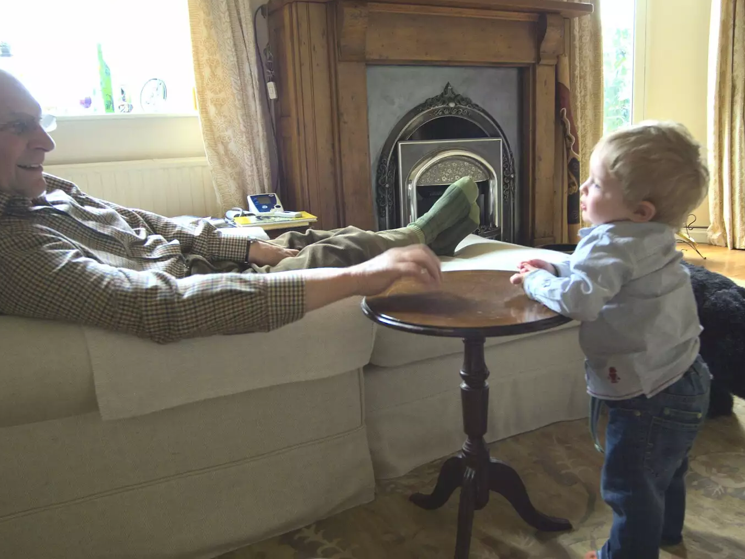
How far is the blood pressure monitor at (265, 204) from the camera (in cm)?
270.1
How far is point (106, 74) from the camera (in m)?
2.78
